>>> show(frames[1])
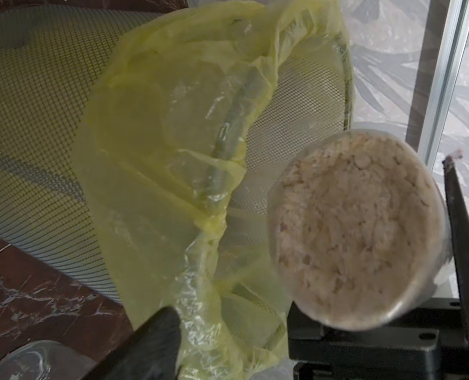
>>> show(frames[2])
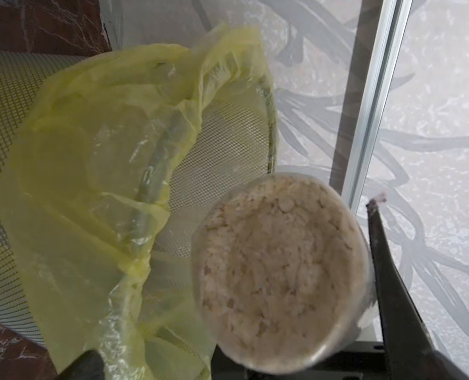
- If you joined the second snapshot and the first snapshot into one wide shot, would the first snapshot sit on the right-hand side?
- No.
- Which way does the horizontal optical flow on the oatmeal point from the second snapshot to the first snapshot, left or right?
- Right.
